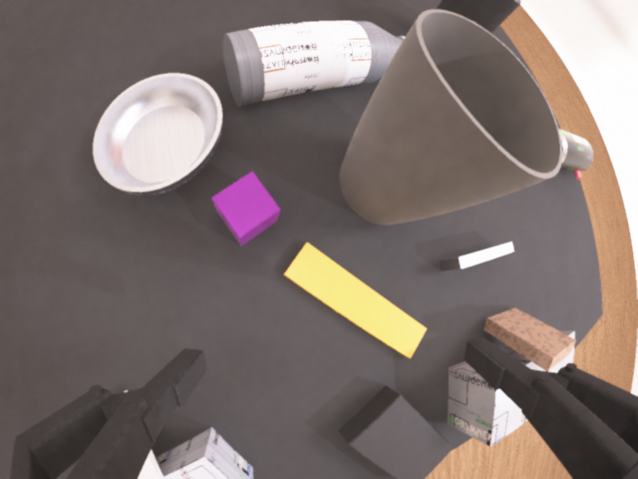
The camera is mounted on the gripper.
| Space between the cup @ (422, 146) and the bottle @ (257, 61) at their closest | 0.041 meters |
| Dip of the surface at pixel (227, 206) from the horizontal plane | 0° |
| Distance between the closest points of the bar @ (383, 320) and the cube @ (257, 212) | 0.023 meters |
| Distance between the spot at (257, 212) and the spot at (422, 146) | 0.088 meters |
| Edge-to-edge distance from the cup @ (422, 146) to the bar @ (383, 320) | 0.037 meters |
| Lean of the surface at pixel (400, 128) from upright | 3° |
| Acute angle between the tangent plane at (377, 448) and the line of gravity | 90° |
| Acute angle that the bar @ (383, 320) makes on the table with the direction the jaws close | 35° |
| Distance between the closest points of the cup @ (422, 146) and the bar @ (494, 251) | 0.039 meters |
